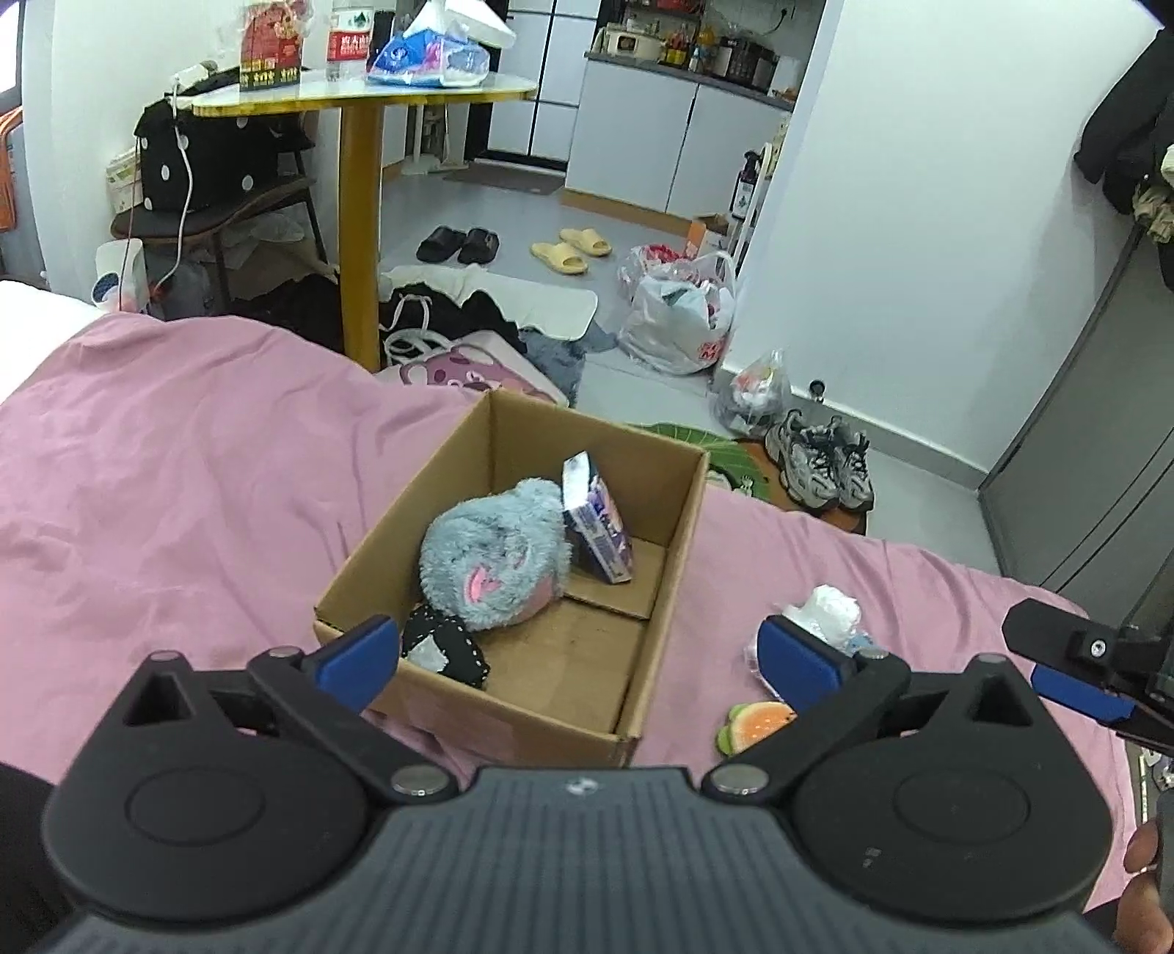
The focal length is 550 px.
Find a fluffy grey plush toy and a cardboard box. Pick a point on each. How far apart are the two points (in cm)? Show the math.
Fluffy grey plush toy: at (495, 558), depth ≈ 30.7 cm
Cardboard box: at (569, 690), depth ≈ 30.7 cm
Difference in the image plane ≈ 9.0 cm
Depth difference = 30.7 − 30.7 = 0.0 cm
Total distance = √(difference in the image plane² + depth difference²) = √(9.0² + 0.0²) = 9.0 cm
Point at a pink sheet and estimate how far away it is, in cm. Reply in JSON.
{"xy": [193, 475], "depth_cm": 35.9}
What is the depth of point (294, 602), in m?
0.32
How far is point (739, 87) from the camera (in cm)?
171.1
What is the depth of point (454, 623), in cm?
29.1
